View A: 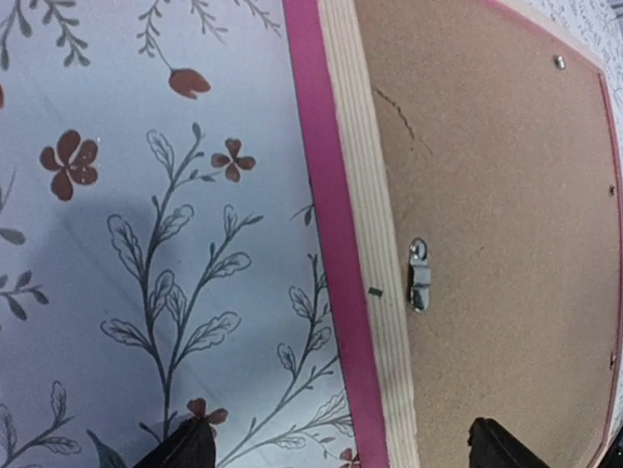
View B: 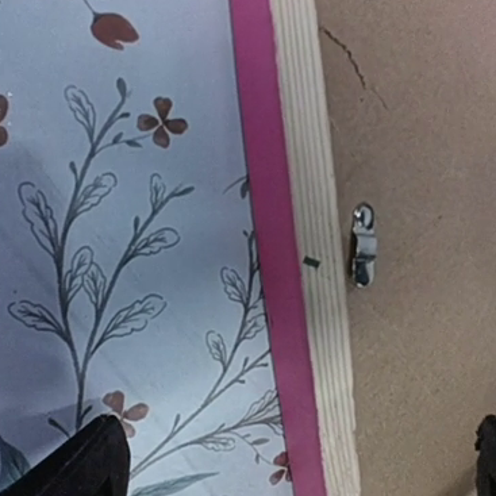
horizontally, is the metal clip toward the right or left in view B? right
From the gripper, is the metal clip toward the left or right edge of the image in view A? right
